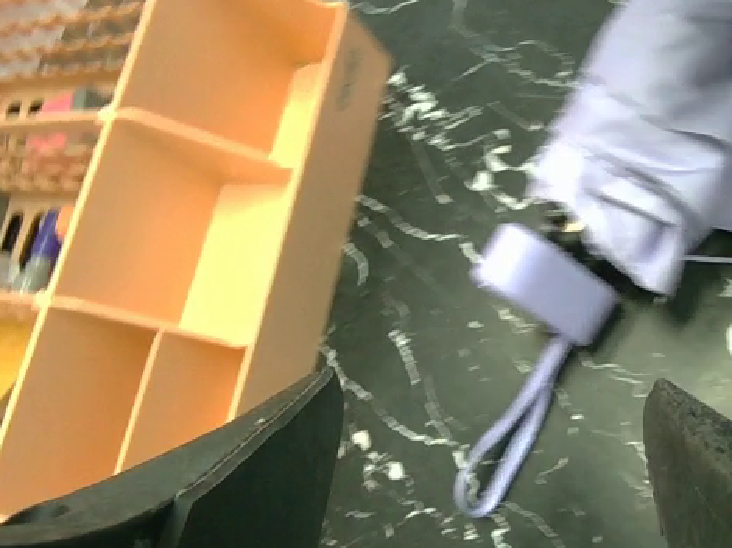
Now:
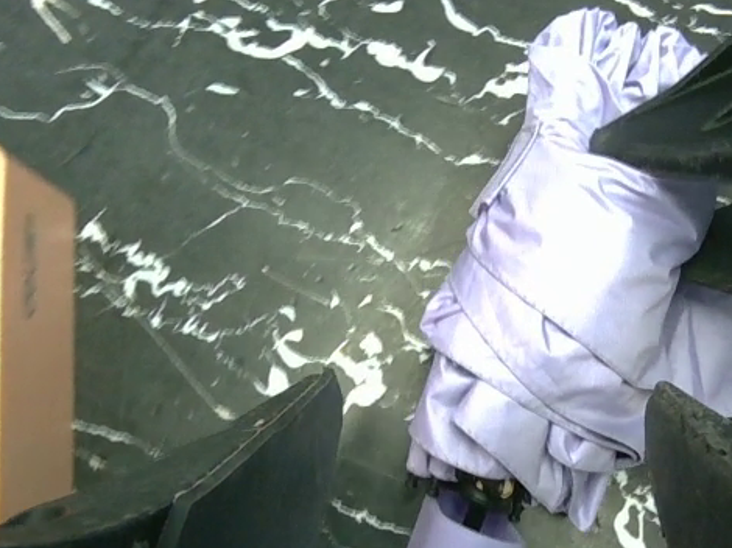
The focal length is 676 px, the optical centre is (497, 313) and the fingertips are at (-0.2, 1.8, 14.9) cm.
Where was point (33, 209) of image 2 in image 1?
[359, 49]
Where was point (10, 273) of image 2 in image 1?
[333, 80]
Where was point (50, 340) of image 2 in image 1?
[355, 133]
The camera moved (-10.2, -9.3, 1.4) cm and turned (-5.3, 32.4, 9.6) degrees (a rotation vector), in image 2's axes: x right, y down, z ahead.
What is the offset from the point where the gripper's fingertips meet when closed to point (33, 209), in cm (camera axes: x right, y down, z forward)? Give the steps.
In image 1: (359, 49)
Lens distortion: small
Corrected for the turn = (359, 49) rotated by (5.3, -32.4, -9.6) degrees = (-258, -71)
Disparity in x = -258 - 33 = -291 px
Pixels from centre = -258 - 497 = -755 px
Depth = (focal length * move right - pixels from centre * move ahead) / disparity = (676 * (-10.2) - (-755) * 1.4) / (-291) = (-6895.2 - (-1057)) / (-291) = -5838.2 / (-291) = 20.1 cm
Right of the camera ~ -14.0 cm
Down from the camera ~ -3.1 cm
From the fingertips = (right, down, depth) - fingertips = (-14.0, -3.1, 20.1) - (-0.2, 1.8, 14.9) = (-13.8, -4.9, 5.2) cm
Between the fingers? no
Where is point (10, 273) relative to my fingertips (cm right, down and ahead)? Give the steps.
In image 1: (333, 80)
Lens distortion: small
Corrected for the turn = (333, 80) rotated by (5.3, -32.4, -9.6) degrees = (-300, -27)
Disparity in x = -300 - 10 = -310 px
Pixels from centre = -300 - 497 = -797 px
Depth = (focal length * move right - pixels from centre * move ahead) / disparity = (676 * (-10.2) - (-797) * 1.4) / (-310) = (-6895.2 - (-1115.8)) / (-310) = -5779.4 / (-310) = 18.6 cm
Right of the camera ~ -13.6 cm
Down from the camera ~ -1.1 cm
From the fingertips = (right, down, depth) - fingertips = (-13.6, -1.1, 18.6) - (-0.2, 1.8, 14.9) = (-13.4, -2.9, 3.7) cm
Between the fingers? no
